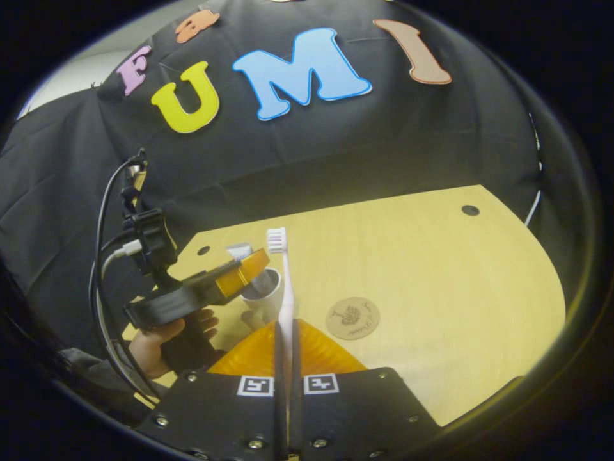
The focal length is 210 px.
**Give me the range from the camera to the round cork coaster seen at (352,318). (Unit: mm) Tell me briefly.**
320mm or so.

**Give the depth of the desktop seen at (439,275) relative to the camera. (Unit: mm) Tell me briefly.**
Roughly 336mm from the viewpoint.

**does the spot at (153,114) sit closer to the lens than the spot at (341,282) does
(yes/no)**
no

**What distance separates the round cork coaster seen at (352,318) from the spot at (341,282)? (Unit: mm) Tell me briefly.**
Just about 95mm.

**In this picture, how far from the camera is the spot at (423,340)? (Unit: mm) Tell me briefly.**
Close to 243mm.

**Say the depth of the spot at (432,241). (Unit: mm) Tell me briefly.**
417mm from the camera.

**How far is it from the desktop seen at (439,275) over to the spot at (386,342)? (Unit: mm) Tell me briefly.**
My estimate is 181mm.

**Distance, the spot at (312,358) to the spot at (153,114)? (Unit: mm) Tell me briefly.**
Approximately 1037mm.

